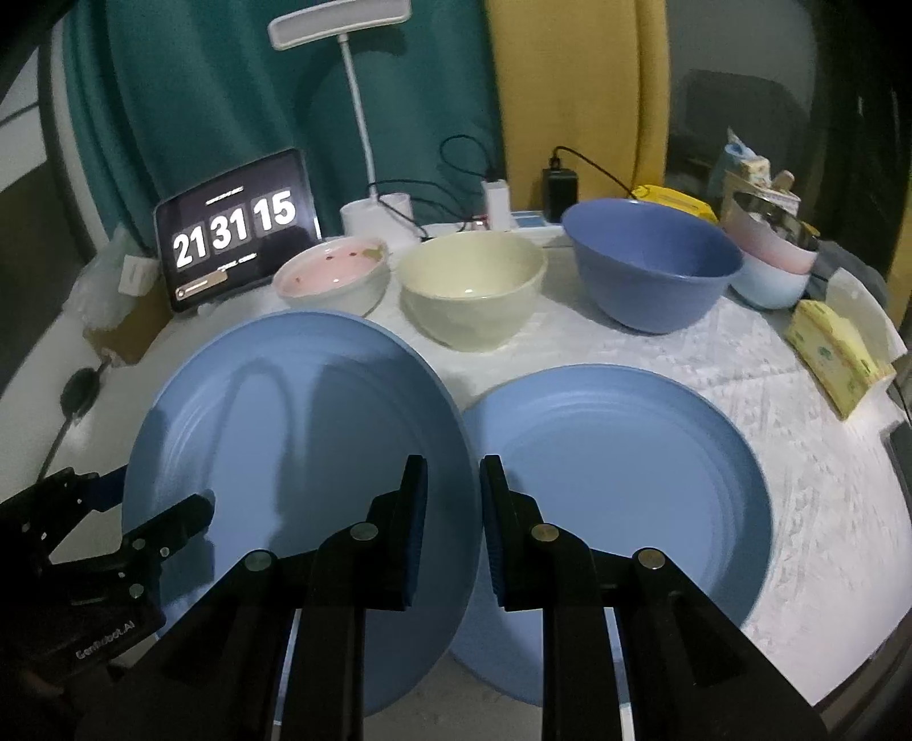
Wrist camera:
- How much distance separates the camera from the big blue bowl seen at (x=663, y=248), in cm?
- 29.5 cm
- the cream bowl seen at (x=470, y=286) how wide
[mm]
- 100 mm
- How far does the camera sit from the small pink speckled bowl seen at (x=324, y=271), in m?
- 0.365 m
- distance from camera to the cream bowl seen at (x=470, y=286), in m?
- 0.329 m
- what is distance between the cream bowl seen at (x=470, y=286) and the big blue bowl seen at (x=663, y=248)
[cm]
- 20.5 cm
